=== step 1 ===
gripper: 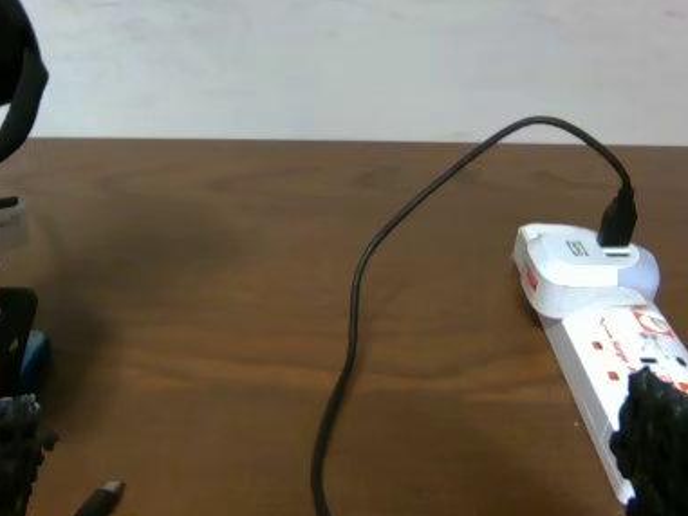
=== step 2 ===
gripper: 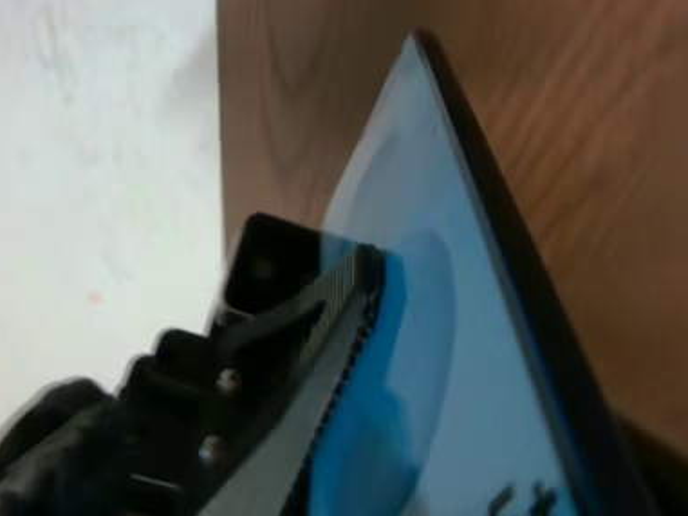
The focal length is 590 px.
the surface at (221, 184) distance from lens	63 cm
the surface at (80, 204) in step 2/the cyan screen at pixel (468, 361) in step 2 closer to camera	the cyan screen at pixel (468, 361) in step 2
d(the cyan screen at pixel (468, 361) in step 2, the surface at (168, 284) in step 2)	64 cm
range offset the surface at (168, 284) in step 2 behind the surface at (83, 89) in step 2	24 cm
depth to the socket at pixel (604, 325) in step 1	32 cm
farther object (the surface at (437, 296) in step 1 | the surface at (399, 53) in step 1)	the surface at (399, 53) in step 1
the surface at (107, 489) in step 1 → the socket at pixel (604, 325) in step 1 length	26 cm
